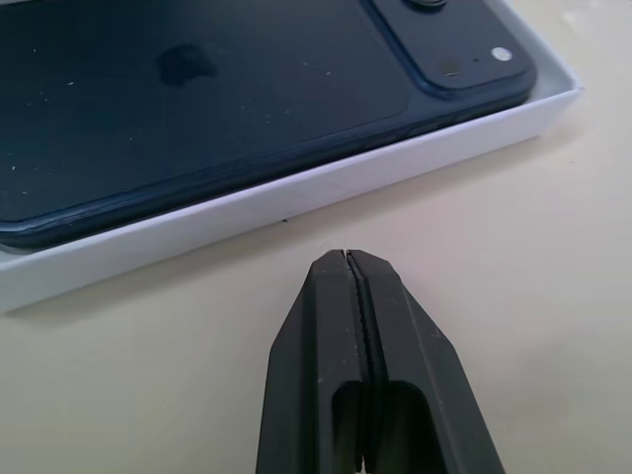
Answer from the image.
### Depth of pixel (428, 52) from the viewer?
118 mm, roughly.

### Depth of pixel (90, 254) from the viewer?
89 mm, roughly.

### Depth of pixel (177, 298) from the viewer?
99 mm, roughly.

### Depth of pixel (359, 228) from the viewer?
107 mm, roughly.

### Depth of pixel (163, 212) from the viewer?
96 mm, roughly.

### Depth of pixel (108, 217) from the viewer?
91 mm, roughly.

